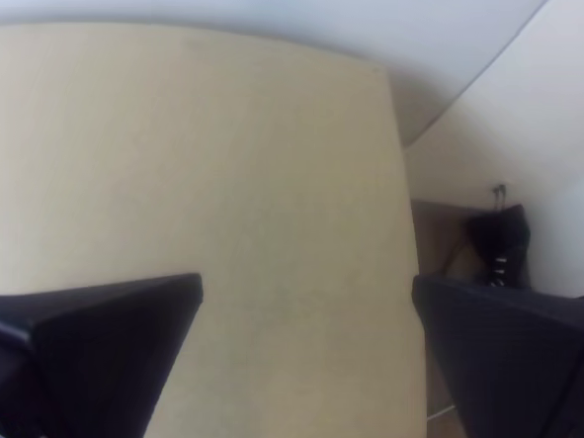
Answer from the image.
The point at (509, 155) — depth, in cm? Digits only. 97.6
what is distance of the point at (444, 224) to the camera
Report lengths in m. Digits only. 1.471
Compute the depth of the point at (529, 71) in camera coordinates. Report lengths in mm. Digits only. 614
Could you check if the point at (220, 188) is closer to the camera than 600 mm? yes
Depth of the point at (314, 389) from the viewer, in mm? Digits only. 329
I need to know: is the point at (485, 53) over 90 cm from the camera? no
